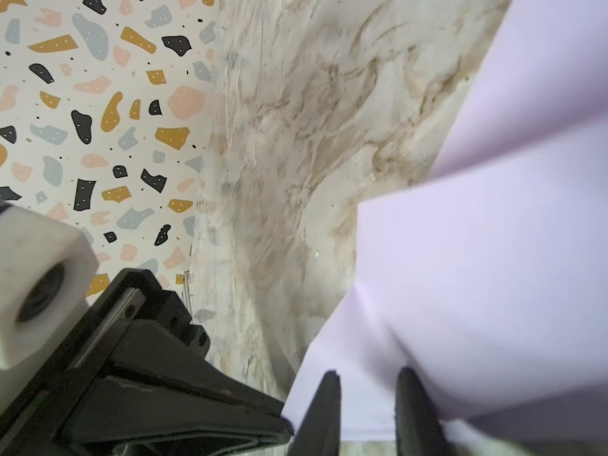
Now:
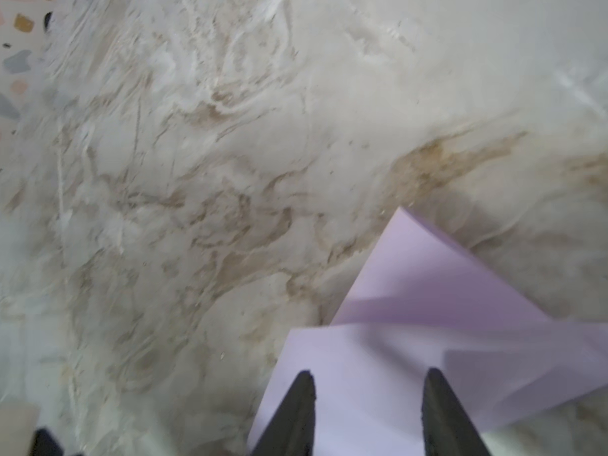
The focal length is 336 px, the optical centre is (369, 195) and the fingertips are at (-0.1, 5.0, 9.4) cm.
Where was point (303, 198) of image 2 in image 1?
[390, 36]
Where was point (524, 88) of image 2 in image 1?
out of view
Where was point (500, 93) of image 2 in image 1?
out of view
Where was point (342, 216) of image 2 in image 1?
[441, 35]
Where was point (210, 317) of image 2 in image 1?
[307, 214]
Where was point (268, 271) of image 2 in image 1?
[355, 147]
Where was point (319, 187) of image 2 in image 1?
[410, 9]
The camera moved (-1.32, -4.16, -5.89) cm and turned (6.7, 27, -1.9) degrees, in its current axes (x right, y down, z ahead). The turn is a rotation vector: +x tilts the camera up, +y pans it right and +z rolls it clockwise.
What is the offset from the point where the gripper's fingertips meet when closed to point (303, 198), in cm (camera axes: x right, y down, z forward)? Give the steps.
Match in image 1: (390, 36)
Lens distortion: small
Corrected for the turn = (390, 36) rotated by (-6.7, -27, 1.9) degrees = (231, 70)
Parallax in y = 70 - 198 = -128 px
Pixels from centre = 70 - 195 = -125 px
Depth = (focal length * move down - pixels from centre * move ahead) / parallax = (336 * (-4.16) - (-125) * (-5.89)) / (-128) = (-1397.76 - 736.25) / (-128) = -2134.01 / (-128) = 16.7 cm
Right of the camera = (x - centre x) * depth / focal length = (303 - 369) * 16.7 / 336 = -3.3 cm
Down from the camera = (y - centre y) * depth / focal length = (198 - 195) * 16.7 / 336 = 0.1 cm
From the fingertips = (right, down, depth) - fingertips = (-3.3, 0.1, 16.7) - (-0.1, 5.0, 9.4) = (-3.2, -4.9, 7.3) cm
Between the fingers? no
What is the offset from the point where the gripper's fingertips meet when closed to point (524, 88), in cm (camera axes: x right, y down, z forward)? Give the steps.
Match in image 1: out of view, so can't triangulate
Estimated depth: about 12.9 cm
Right of the camera: about 5.9 cm
Down from the camera: about -3.8 cm
From the fingertips = (right, down, depth) - fingertips = (5.9, -3.8, 12.9) - (-0.1, 5.0, 9.4) = (6.0, -8.8, 3.5) cm
Between the fingers? no
